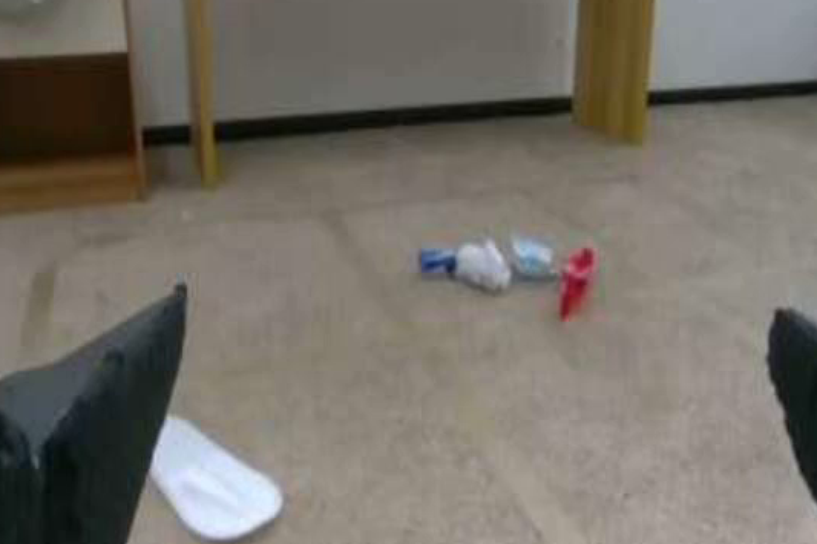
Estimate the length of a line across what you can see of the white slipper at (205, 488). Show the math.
Physical span ≈ 10.2 cm
Opposite edges: (183, 521), (230, 454)
Apparent span = √((230 - 183)² + (521 - 454)²) = 82 px
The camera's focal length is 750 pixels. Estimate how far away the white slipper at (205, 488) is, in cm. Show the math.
Distance from the camera = focal length × physical span / apparent span = 750 × 10.2 / 82 = 93.3 cm
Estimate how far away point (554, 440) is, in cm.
99.9
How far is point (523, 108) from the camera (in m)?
2.707
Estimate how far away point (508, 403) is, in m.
1.080
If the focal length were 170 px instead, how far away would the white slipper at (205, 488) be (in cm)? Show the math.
Distance from the camera = focal length × physical span / apparent span = 170 × 10.2 / 82 = 21.1 cm
